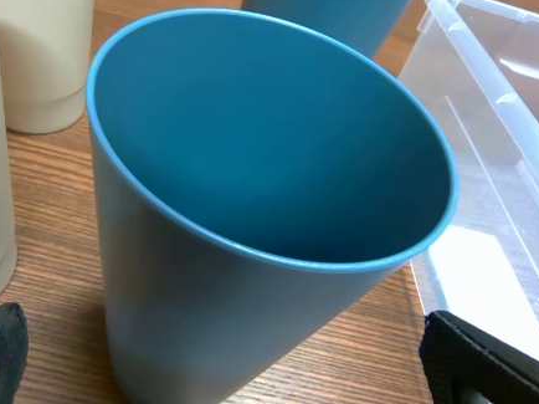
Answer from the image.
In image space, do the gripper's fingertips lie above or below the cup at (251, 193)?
below
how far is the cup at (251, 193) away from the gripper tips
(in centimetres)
7.8 cm
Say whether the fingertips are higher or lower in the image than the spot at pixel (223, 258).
lower
